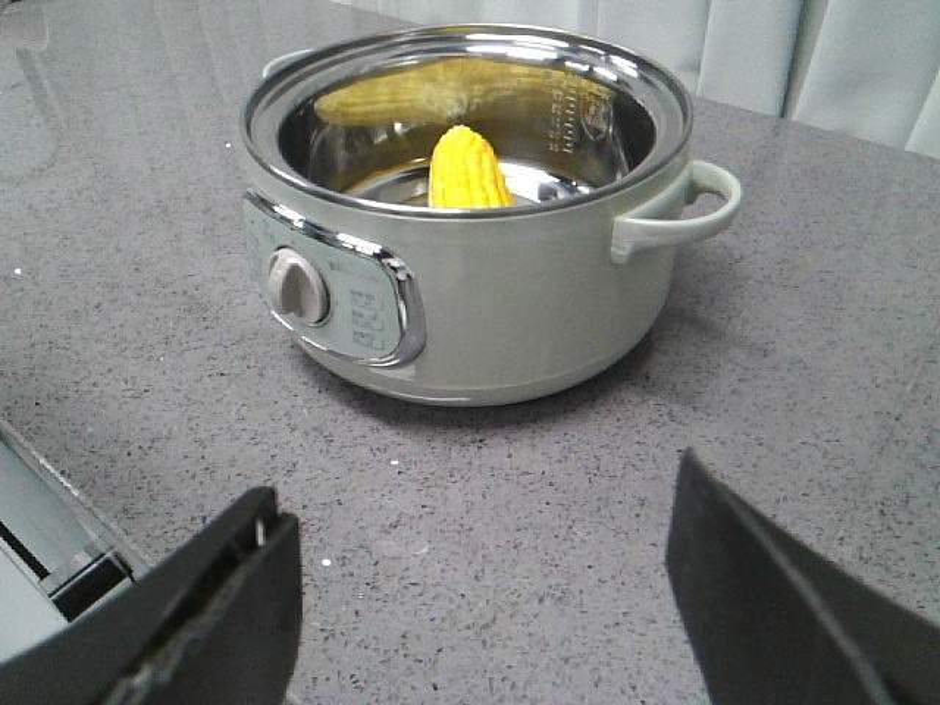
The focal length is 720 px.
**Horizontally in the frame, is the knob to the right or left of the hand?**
Left

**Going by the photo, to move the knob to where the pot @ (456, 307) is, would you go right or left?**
Right

